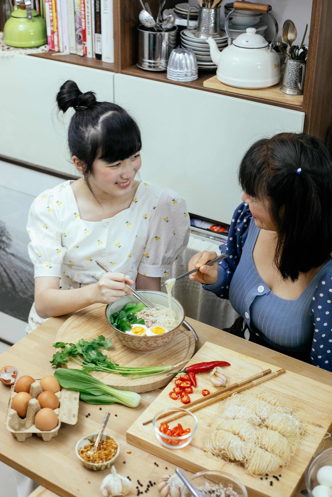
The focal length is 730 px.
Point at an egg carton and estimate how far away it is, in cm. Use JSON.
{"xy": [33, 409], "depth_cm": 134.6}
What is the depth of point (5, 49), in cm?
243.8
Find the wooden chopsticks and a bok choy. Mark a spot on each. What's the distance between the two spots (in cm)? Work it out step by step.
Wooden chopsticks: pixel (218, 393), depth ≈ 140.4 cm
Bok choy: pixel (94, 388), depth ≈ 142.5 cm
Offset in the image plane ≈ 24.3 cm
Depth offset = 142.5 - 140.4 = 2.1 cm
Straight-line distance = √(offset in the image plane² + depth offset²) = √(24.3² + 2.1²) = 24.4 cm
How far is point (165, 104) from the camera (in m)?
2.199
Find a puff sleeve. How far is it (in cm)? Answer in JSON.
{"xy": [165, 234], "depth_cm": 185.7}
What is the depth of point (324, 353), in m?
1.578
